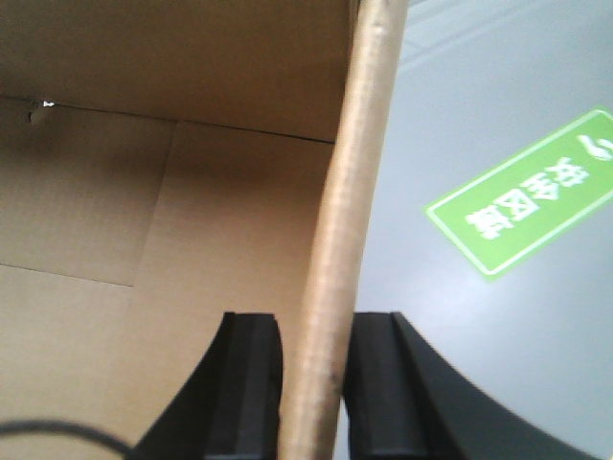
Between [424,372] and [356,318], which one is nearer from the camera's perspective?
[424,372]

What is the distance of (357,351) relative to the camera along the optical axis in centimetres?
9.7

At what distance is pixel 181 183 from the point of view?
33.8 centimetres

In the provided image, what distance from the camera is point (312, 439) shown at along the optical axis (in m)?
0.093

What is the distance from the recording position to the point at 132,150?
34.8 centimetres

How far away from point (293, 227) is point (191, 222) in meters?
0.072

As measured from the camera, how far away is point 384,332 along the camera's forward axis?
10.2 centimetres

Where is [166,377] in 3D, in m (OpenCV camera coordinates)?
(-0.087, 0.102, 0.298)

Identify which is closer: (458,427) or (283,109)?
(458,427)

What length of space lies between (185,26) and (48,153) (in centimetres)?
18.5

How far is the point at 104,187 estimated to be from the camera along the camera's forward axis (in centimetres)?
34.7

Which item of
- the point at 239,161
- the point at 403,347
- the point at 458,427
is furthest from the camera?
the point at 239,161

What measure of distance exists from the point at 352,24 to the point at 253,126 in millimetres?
143

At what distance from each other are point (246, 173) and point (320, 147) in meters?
0.054

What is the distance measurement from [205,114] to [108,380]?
0.184 meters

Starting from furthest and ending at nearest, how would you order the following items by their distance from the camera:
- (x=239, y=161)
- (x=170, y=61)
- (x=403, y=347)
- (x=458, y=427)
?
(x=239, y=161) → (x=170, y=61) → (x=403, y=347) → (x=458, y=427)

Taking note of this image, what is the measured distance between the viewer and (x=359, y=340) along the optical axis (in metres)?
0.099

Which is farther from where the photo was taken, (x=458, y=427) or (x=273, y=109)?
(x=273, y=109)

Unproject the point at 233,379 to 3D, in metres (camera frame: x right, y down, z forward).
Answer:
(-0.013, 0.030, 0.087)

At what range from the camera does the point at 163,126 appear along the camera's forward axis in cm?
34.9

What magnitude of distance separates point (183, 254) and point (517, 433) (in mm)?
278

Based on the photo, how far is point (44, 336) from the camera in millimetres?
315

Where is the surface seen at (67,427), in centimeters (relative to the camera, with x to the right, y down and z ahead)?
(-14.6, 13.1, 29.2)
